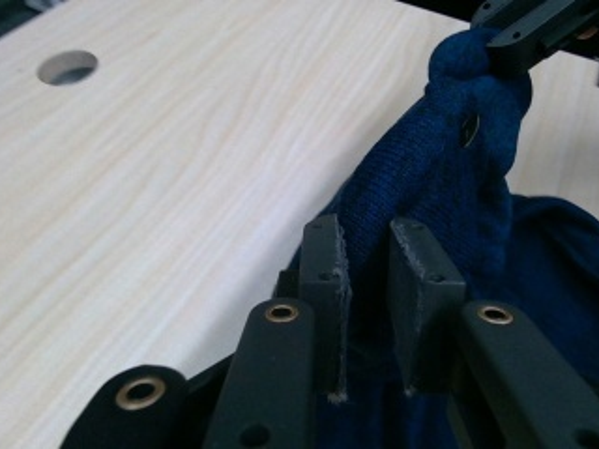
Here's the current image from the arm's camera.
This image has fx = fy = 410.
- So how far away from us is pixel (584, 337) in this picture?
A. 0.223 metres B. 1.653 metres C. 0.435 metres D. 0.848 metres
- A. 0.223 metres
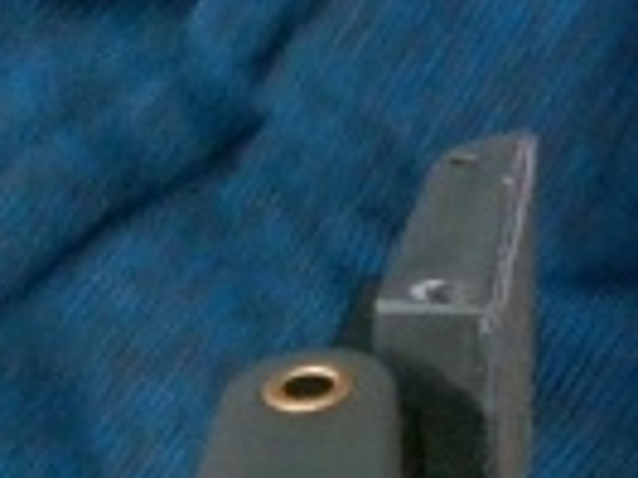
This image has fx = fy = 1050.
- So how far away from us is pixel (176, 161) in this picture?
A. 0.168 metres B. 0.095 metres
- A. 0.168 metres
